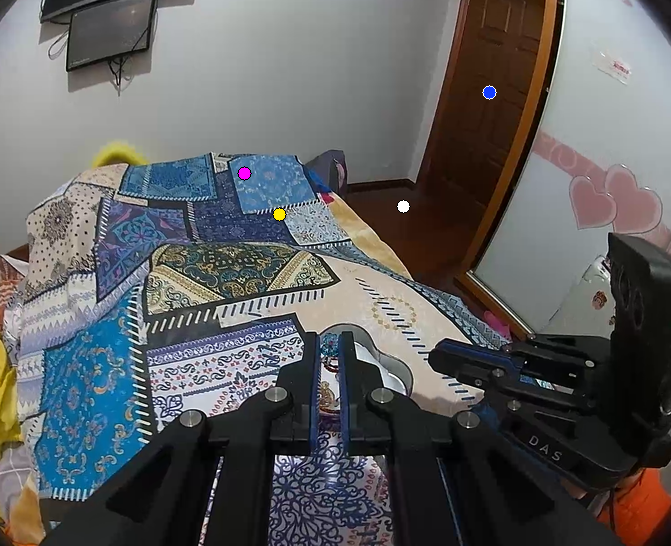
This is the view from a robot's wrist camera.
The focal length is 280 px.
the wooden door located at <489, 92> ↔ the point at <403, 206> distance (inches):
42.1
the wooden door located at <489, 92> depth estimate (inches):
52.2
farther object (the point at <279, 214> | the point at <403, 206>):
point at <403, 206>
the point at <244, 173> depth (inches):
26.0
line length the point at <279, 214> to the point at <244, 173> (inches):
6.5
